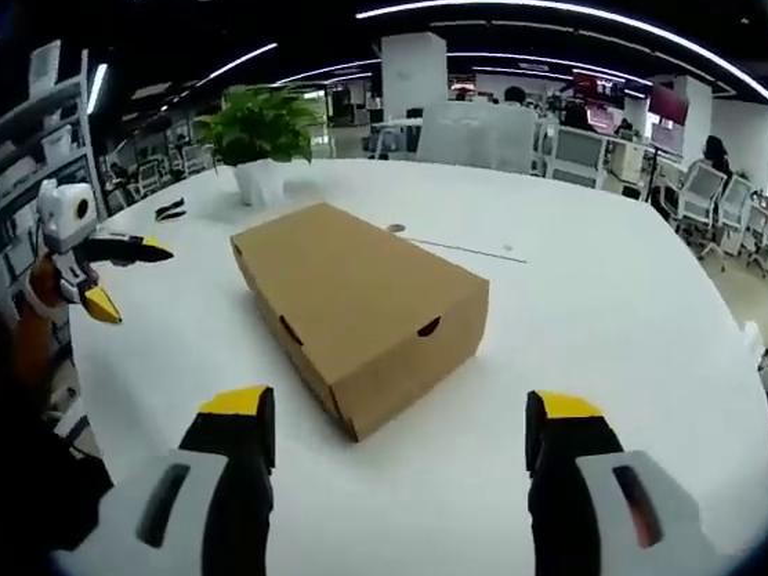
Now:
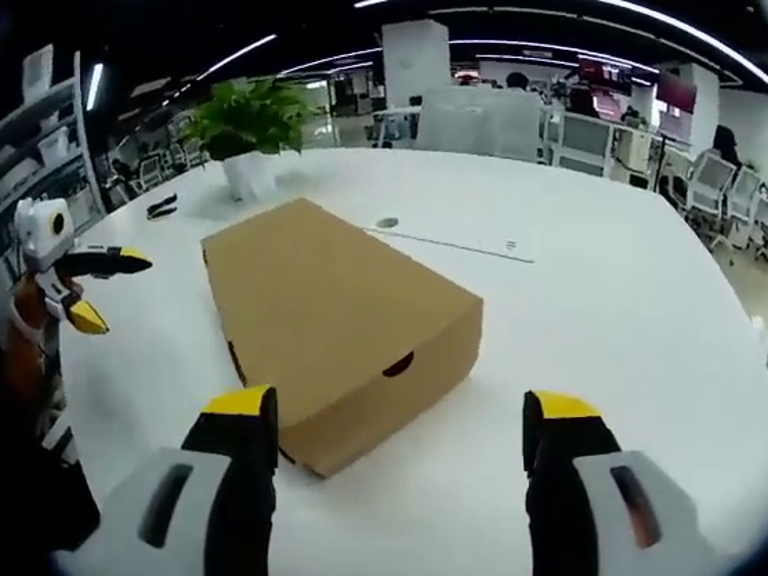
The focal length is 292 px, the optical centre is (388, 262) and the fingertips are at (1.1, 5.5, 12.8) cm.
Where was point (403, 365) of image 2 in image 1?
[431, 327]
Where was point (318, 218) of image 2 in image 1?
[341, 218]
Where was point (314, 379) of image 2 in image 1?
[356, 340]
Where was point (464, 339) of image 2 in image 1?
[473, 315]
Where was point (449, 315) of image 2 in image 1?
[462, 293]
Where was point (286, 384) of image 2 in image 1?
[332, 346]
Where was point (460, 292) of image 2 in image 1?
[468, 275]
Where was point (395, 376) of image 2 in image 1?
[425, 337]
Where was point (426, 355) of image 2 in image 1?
[445, 324]
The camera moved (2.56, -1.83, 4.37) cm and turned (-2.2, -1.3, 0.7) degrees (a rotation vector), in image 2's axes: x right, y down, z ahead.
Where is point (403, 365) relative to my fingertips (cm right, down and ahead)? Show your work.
Match in image 1: (431, 327)
Lens distortion: small
Corrected for the turn = (431, 327) rotated by (2.2, 1.3, -0.7) degrees = (438, 315)
Shift in y = 315 - 365 = -50 px
Pixels from centre = 315 - 262 = 53 px
Depth = (focal length · move down - pixels from centre · move ahead) / shift = (292 · (-1.83) - 53 · 4.37) / (-50) = (-534.36 - 231.61) / (-50) = -765.97 / (-50) = 15.3 cm
Right of the camera ≈ 0.8 cm
Down from the camera ≈ 5.7 cm
Offset = (right, down, depth) - fingertips = (0.8, 5.7, 15.3) - (1.1, 5.5, 12.8) = (-0.3, 0.2, 2.5) cm
Between the fingers? no
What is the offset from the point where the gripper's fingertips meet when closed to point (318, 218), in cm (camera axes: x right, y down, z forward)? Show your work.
Match in image 1: (341, 218)
Lens distortion: small
Corrected for the turn = (341, 218) rotated by (2.2, 1.3, -0.7) degrees = (347, 207)
Shift in x = 347 - 318 = 29 px
Pixels from centre = 347 - 388 = -41 px
Depth = (focal length · move right - pixels from centre · move ahead) / shift = (292 · 2.56 - (-41) · 4.37) / 29 = (747.52 - (-179.17)) / 29 = 926.69 / 29 = 32.0 cm
Right of the camera ≈ -7.9 cm
Down from the camera ≈ -4.9 cm
Offset = (right, down, depth) - fingertips = (-7.9, -4.9, 32.0) - (1.1, 5.5, 12.8) = (-9.0, -10.4, 19.2) cm
Between the fingers? no
